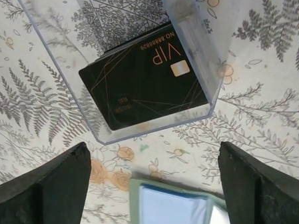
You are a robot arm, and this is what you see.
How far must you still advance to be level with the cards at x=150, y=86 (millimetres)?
Approximately 59 mm.
